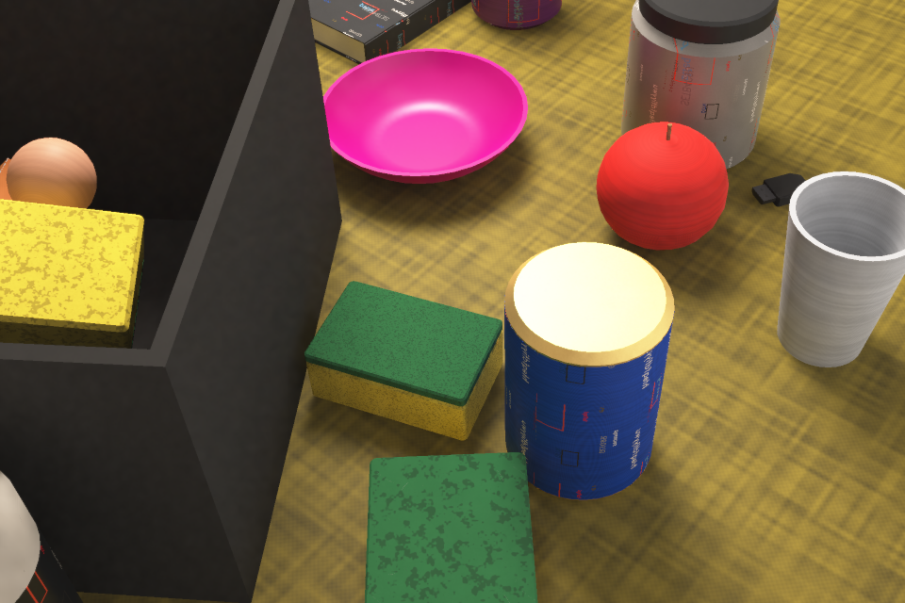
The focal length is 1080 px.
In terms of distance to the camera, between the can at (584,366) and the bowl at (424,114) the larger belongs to the bowl.
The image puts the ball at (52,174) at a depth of 0.488 m.
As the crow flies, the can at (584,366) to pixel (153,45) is 0.302 m.
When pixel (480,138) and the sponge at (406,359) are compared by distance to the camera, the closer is the sponge at (406,359).
